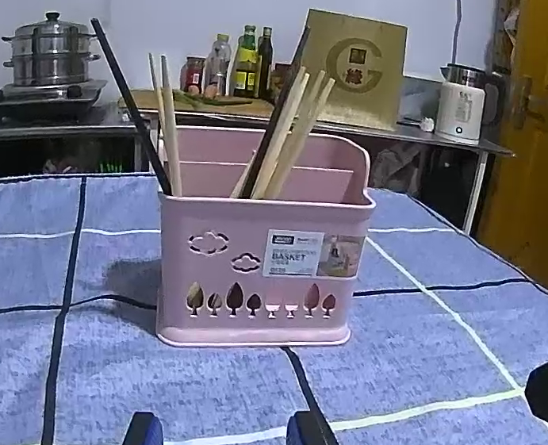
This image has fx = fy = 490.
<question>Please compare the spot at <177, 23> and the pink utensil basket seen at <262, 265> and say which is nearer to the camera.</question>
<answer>The pink utensil basket seen at <262, 265></answer>
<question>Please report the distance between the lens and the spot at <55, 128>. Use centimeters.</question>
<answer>Roughly 113.3 cm</answer>
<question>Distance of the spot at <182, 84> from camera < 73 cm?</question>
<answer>No</answer>
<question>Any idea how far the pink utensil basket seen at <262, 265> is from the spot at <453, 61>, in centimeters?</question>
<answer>Roughly 176.8 cm</answer>
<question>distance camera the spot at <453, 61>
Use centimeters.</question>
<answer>Roughly 178.7 cm</answer>
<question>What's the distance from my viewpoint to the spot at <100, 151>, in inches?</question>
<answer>Roughly 49.9 in</answer>
